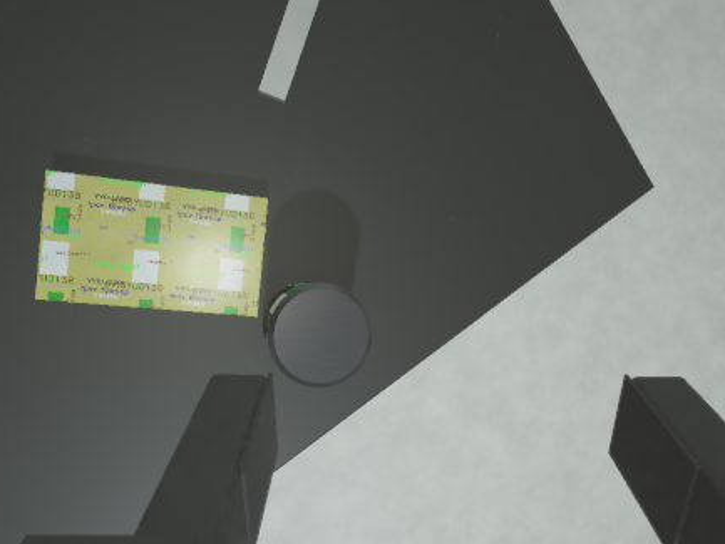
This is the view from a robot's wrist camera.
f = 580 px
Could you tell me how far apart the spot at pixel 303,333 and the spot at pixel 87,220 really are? 19.6 cm
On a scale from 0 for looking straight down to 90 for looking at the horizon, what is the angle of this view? 12 degrees
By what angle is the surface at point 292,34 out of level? 0 degrees
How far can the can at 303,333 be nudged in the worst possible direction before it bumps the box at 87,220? 0.5 cm
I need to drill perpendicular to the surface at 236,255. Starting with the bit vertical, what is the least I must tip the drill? 0 degrees
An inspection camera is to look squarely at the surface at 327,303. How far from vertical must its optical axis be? 0 degrees
